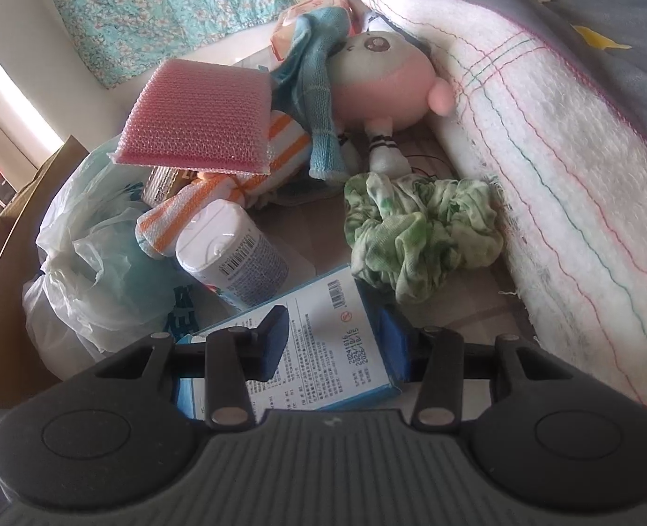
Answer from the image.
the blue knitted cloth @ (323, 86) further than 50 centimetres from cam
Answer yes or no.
no
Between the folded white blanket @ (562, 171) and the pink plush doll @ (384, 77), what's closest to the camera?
the folded white blanket
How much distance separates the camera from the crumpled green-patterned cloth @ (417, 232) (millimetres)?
154 millimetres
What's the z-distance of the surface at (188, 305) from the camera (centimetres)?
23.0 centimetres
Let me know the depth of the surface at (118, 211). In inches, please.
8.7 inches
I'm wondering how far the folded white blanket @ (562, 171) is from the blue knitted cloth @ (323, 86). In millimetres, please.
152 millimetres
